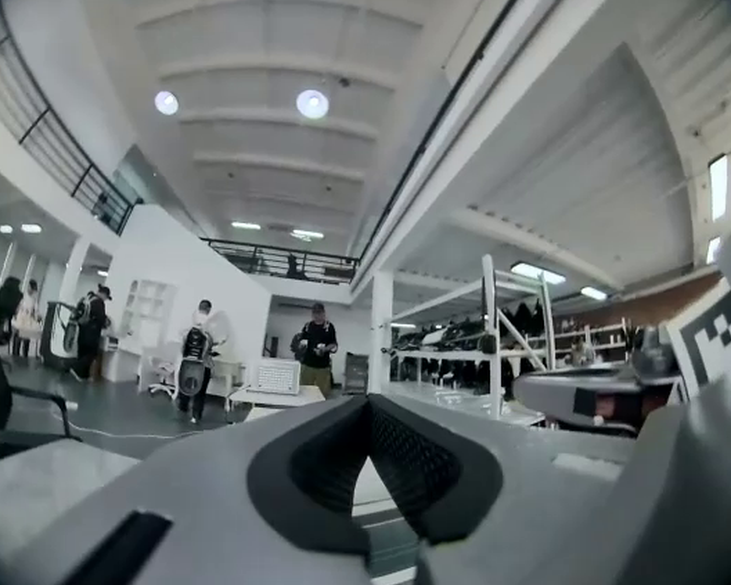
How far is the surface at <380, 297> located from the surface at <460, 255>? Roughly is fine.
Answer: Approximately 5 ft.
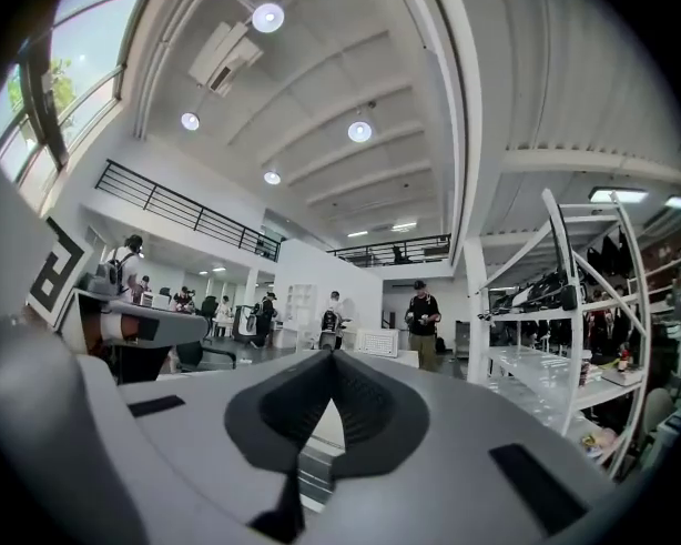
How far is the surface at <260, 336> located from the surface at <191, 179>? Roughly is fine.
Answer: Approximately 17 ft.
